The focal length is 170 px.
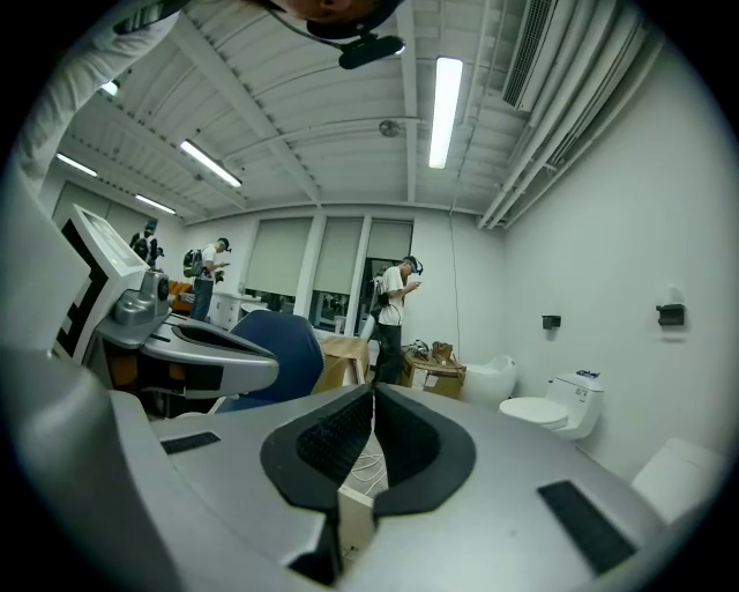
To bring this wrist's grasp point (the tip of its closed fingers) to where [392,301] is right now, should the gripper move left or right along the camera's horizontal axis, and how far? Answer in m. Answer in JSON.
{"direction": "right", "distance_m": 0.203}

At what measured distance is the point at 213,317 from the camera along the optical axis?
2.883 metres

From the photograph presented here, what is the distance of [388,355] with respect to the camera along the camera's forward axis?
1.728 metres

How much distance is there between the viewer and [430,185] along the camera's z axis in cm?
239.0

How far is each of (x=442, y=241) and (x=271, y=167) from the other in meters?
3.122

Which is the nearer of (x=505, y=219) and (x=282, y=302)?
(x=505, y=219)

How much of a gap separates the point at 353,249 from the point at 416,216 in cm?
125.0

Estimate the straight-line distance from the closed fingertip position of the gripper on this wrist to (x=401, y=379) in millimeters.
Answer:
1724

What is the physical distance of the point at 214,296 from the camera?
2.892 m

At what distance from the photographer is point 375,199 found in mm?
2783

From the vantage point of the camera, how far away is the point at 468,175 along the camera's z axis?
6.539ft

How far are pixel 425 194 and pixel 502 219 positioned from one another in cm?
136.1

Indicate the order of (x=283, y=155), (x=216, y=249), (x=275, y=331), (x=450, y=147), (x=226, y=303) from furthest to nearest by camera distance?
(x=226, y=303), (x=216, y=249), (x=283, y=155), (x=450, y=147), (x=275, y=331)

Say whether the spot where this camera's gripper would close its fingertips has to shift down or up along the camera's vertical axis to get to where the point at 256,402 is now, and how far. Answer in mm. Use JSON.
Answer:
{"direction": "down", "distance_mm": 405}

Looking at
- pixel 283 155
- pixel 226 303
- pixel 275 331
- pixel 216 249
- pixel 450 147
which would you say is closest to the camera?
pixel 275 331

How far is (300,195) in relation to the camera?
300.7 centimetres

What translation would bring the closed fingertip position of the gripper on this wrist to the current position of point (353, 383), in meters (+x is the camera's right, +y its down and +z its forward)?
(-0.097, 0.395, 0.763)

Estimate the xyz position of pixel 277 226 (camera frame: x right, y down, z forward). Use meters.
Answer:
(-2.108, -1.597, 3.409)

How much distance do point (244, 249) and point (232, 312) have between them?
1.520 metres

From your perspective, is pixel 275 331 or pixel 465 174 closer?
pixel 275 331

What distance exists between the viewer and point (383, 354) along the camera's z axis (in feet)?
5.891

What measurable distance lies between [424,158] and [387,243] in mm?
1481

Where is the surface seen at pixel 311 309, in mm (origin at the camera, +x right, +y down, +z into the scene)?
(-1182, 203, 3205)

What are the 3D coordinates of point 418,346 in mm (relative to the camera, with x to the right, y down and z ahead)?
(429, 454, 1607)

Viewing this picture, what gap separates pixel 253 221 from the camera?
3.380 m

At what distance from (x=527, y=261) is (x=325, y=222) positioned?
135.44 inches

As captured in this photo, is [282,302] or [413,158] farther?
[282,302]
